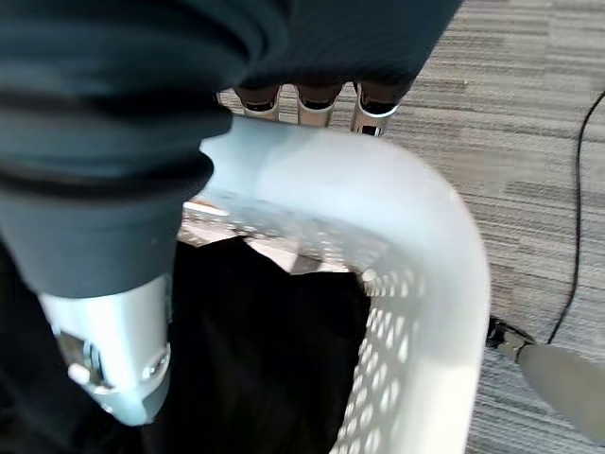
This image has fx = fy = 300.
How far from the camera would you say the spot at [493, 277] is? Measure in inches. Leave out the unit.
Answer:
20.3
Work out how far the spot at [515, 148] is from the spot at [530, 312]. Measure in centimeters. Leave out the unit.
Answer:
28.6
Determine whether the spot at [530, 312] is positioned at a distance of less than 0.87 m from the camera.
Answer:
yes
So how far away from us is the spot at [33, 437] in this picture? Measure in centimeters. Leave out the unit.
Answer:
14.3
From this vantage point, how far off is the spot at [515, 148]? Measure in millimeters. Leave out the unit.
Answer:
528
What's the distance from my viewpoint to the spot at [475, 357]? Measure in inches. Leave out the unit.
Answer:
3.2
